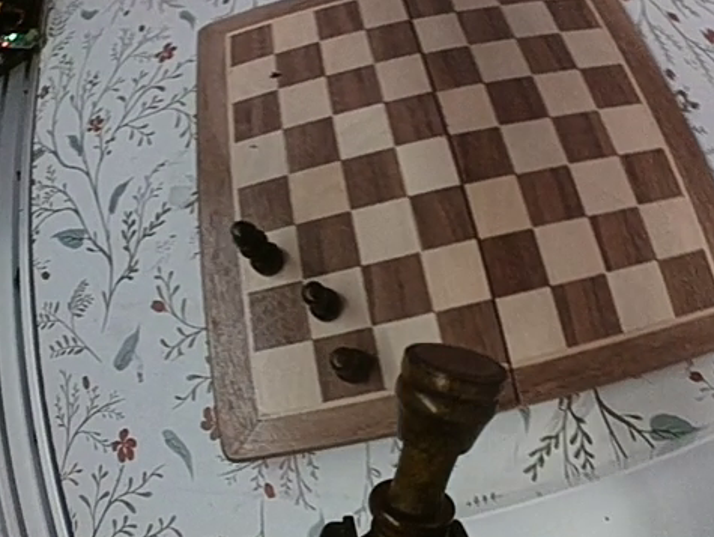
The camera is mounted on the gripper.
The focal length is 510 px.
Range to the spot at pixel (588,155) (centimetres)? Spell it out. twenty-five centimetres
Is the spot at pixel (529,151) more distant from the camera than 17 centimetres? yep
Measure how far the spot at pixel (635,239) and the spot at pixel (145,20) are from each other. (in centimetres) Spell it out. forty-one centimetres
Can you tell how far the spot at pixel (69,276) is from the camera (centimetres)? Spell it out. thirty-one centimetres
For my depth test, please say which of the spot at pixel (526,352) and the spot at pixel (145,20) is the farther object. the spot at pixel (145,20)
Roughly how far is the spot at pixel (526,352) from the spot at pixel (529,151) in the actual scene (centimetres)? Spell it out. eleven centimetres
Estimate depth: the spot at pixel (310,361). (in centimetres) Spell it out. twenty-four centimetres
